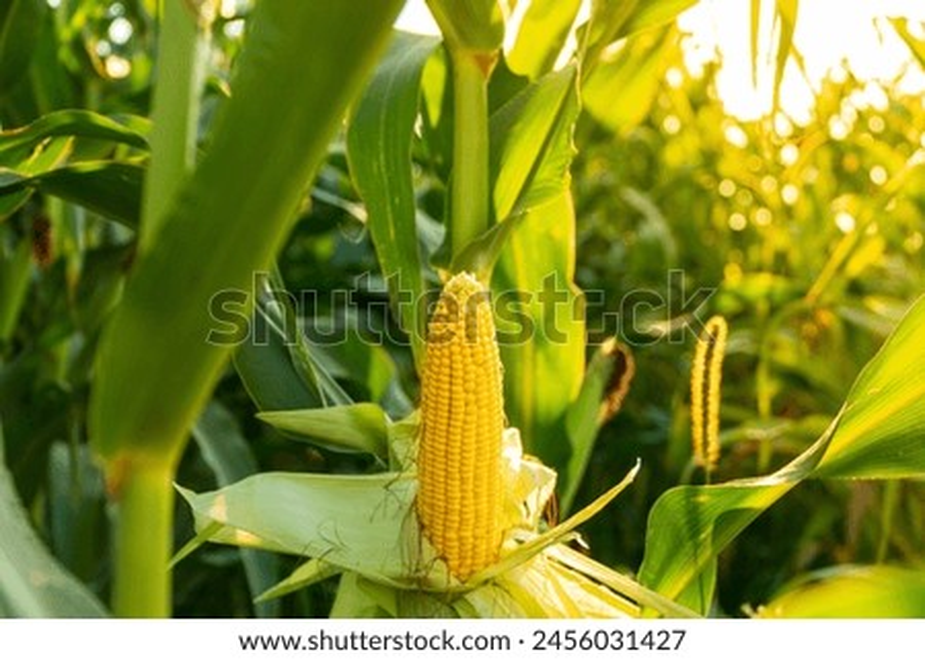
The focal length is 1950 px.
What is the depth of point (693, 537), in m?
1.176
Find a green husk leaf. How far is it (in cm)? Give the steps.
Location: (338, 426)
Edges: (257, 416), (387, 434)
Apparent size = sqrt((387 - 257)^2 + (434 - 416)^2) = 131 px
Real size: about 7.5 cm
Depth = focal length * real size / apparent size = 1950 * 7.5 / 131 = 111.6 cm
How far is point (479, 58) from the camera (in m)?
1.137
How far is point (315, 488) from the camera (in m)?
1.073
